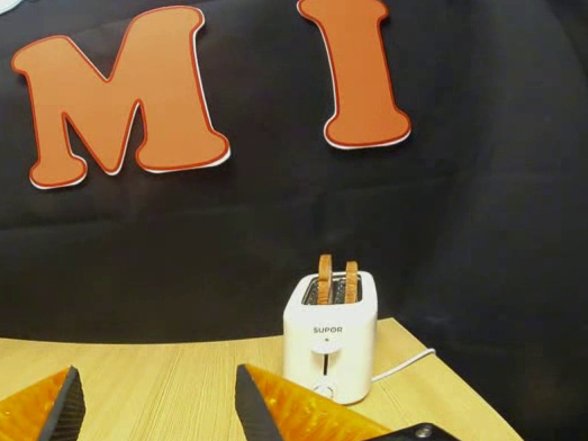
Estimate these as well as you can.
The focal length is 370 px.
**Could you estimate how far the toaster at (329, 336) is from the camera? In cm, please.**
42.0

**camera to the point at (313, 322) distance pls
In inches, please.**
16.8

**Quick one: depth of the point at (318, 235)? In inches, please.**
24.0

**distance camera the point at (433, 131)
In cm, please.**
58.5

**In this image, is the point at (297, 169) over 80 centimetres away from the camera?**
nope

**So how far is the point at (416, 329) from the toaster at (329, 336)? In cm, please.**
34.3

